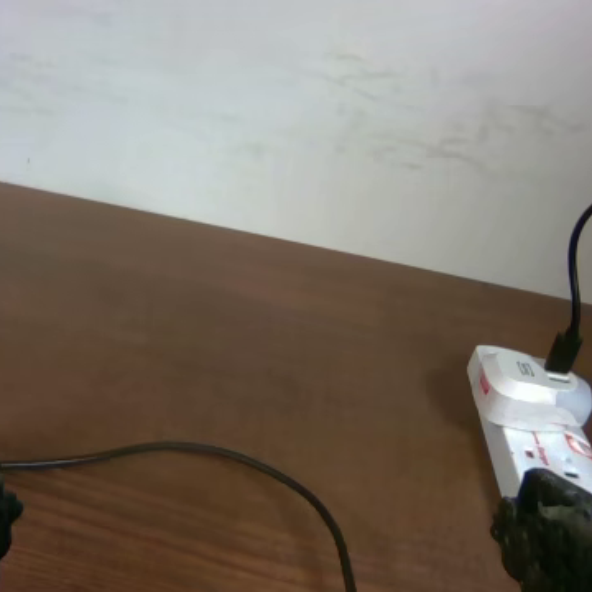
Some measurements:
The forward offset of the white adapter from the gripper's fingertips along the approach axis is 211 millimeters.
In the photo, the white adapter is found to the right of the gripper.
